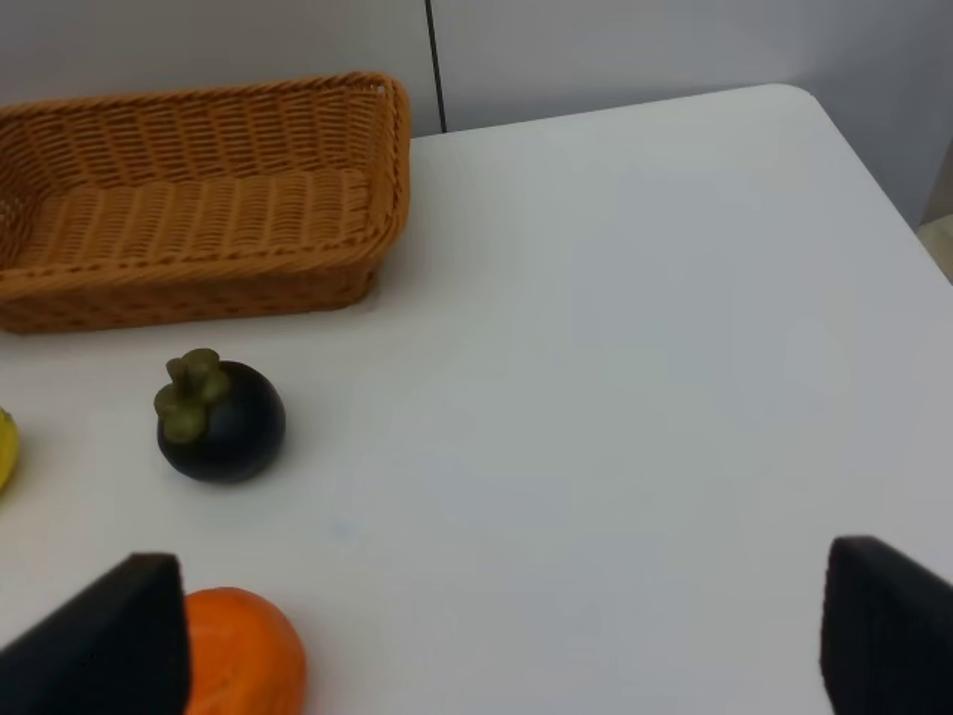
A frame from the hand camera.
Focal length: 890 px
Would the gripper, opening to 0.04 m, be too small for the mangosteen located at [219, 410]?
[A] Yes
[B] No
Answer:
A
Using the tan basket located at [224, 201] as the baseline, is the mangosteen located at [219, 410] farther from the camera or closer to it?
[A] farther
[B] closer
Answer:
B
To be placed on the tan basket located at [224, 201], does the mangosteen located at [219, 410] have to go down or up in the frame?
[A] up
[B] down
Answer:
A
